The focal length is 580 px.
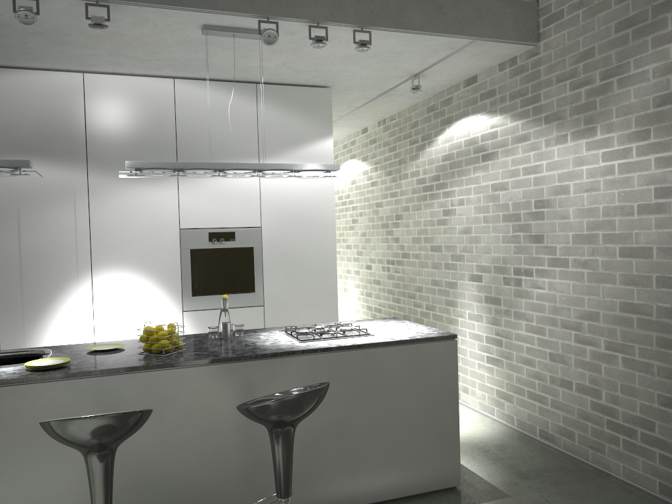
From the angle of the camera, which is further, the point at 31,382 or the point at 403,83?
the point at 403,83

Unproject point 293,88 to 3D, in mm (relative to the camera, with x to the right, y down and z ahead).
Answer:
(-380, -1471, 5229)

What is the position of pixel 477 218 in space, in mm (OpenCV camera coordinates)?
(1252, -293, 5154)

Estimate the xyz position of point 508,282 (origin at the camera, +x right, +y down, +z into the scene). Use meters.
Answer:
(1.42, 0.25, 4.76)

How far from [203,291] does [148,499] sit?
2173 millimetres

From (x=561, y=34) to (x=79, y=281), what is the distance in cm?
408

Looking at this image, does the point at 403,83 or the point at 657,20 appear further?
the point at 403,83

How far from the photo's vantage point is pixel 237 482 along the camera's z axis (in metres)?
3.20

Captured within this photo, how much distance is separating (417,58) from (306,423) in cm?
292

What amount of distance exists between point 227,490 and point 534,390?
253cm

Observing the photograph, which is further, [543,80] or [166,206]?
[166,206]

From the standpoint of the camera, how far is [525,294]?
457 cm

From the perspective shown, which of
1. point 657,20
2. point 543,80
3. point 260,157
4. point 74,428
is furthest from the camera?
point 260,157

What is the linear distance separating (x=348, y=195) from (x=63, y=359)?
5.41 meters

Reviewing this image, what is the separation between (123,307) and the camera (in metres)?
4.77

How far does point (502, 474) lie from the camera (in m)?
3.88

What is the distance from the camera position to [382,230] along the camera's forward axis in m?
7.05

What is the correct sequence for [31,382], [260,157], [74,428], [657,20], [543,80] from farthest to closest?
[260,157]
[543,80]
[657,20]
[31,382]
[74,428]

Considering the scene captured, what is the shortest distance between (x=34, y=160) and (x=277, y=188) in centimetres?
195

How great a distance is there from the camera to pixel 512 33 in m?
4.24

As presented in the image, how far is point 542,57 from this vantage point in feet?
14.1

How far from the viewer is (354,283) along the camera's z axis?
26.2 ft

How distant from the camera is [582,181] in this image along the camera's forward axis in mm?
3961
